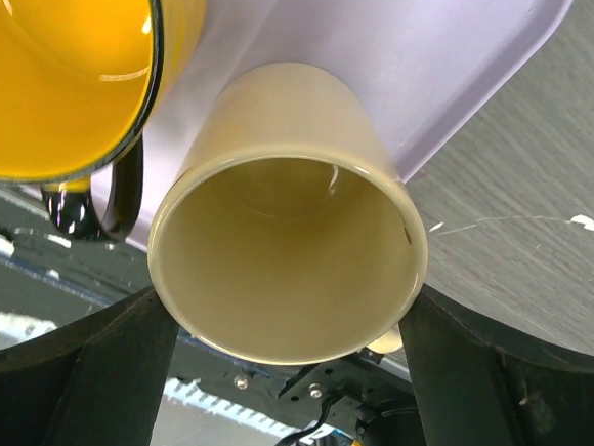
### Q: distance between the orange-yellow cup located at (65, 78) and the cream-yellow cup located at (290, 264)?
approximately 12 centimeters

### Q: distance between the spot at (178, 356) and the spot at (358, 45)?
approximately 22 centimeters

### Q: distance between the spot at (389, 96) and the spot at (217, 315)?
approximately 12 centimeters

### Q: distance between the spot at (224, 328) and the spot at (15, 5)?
approximately 14 centimeters

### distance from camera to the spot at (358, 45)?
approximately 17 centimeters

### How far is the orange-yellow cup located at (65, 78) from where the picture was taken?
approximately 16 centimeters

